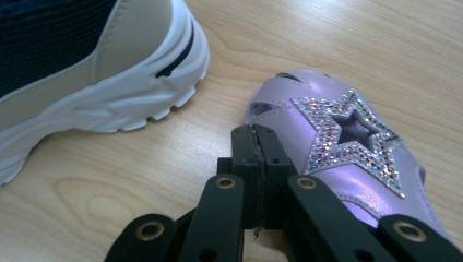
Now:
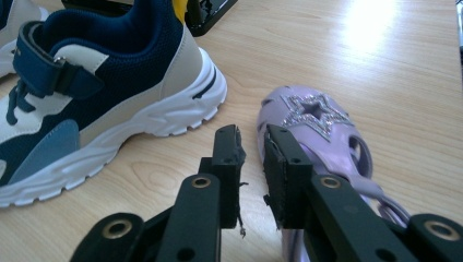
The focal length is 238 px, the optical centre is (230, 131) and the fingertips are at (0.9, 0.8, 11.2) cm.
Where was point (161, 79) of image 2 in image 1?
[93, 47]
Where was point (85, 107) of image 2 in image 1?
out of view
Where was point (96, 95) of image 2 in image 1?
out of view
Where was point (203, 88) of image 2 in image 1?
[174, 59]
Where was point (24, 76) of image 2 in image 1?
out of view
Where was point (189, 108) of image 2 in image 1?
[150, 93]
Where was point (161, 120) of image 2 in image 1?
[100, 114]
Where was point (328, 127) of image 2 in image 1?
[390, 165]
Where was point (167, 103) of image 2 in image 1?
[110, 87]
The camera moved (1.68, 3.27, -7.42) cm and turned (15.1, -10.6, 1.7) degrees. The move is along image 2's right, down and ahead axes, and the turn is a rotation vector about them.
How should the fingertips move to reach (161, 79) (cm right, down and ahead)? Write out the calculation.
Match in image 1: (93, 47)
Lens distortion: small
Corrected for the turn = (93, 47) rotated by (-15.1, 10.6, -1.7) degrees = (151, 120)
Disparity in y = 120 - 79 = 41 px
Pixels from centre = 120 - 131 = -11 px
Depth = (focal length * move down - pixels from centre * move ahead) / disparity = (238 * 3.27 - (-11) * (-7.42)) / 41 = (778.26 - 81.62) / 41 = 696.64 / 41 = 17.0 cm
Right of the camera = (x - centre x) * depth / focal length = (161 - 230) * 17.0 / 238 = -4.9 cm
Down from the camera = (y - centre y) * depth / focal length = (79 - 131) * 17.0 / 238 = -3.7 cm
Offset = (right, down, depth) - fingertips = (-4.9, -3.7, 17.0) - (0.9, 0.8, 11.2) = (-5.8, -4.5, 5.8) cm
Would the fingertips close on that exact spot? no
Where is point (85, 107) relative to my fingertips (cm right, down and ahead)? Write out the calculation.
Match in image 1: out of view, so can't triangulate
Depth: about 15.7 cm
Right of the camera = (x - centre x) * depth / focal length = (85 - 230) * 15.7 / 238 = -9.6 cm
Down from the camera = (y - centre y) * depth / focal length = (107 - 131) * 15.7 / 238 = -1.6 cm
Offset = (right, down, depth) - fingertips = (-9.6, -1.6, 15.7) - (0.9, 0.8, 11.2) = (-10.5, -2.4, 4.5) cm
Would the fingertips close on that exact spot? no
